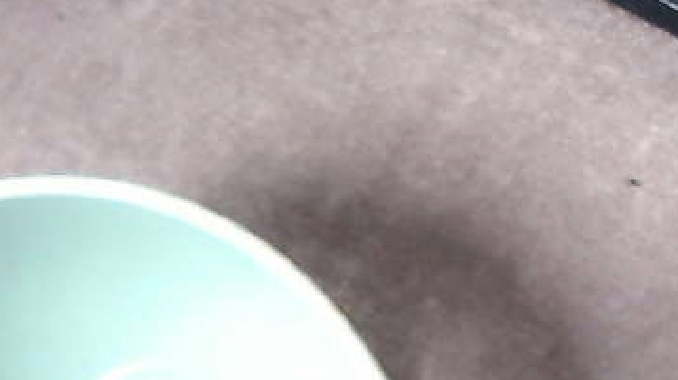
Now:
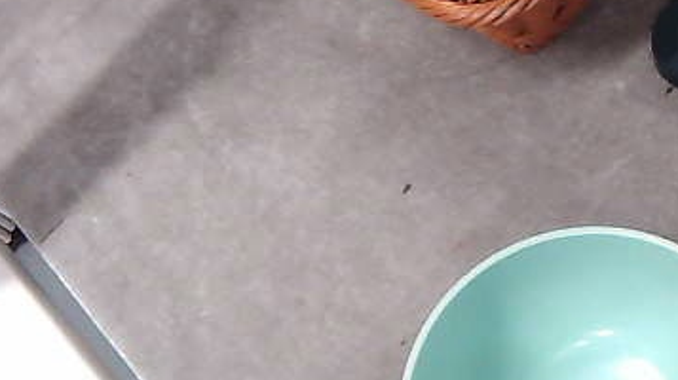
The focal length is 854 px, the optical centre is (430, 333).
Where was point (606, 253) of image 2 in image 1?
[85, 222]
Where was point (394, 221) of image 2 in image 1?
out of view
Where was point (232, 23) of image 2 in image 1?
out of view
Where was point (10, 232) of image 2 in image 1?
out of view
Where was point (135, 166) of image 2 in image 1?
out of view
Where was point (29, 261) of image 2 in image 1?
out of view
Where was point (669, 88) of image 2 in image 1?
out of view
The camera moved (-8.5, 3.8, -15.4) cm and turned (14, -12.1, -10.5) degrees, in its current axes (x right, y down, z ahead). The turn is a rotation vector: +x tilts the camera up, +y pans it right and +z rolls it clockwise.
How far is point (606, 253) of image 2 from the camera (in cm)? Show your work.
Match in image 1: (85, 222)
Lens distortion: small
Corrected for the turn = (85, 222) rotated by (-14, 12.1, 10.5) degrees = (288, 390)
Parallax in x = 288 - 606 = -318 px
Pixels from centre = 288 - 430 = -142 px
Depth = (focal length × move right - pixels from centre × move ahead) / parallax = (854 × (-8.5) - (-142) × (-15.4)) / (-318) = (-7259 - 2186.8) / (-318) = -9445.8 / (-318) = 29.7 cm
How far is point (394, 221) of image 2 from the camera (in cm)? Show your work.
Match in image 1: out of view, so can't triangulate
Depth by eye ≈ 39.1 cm
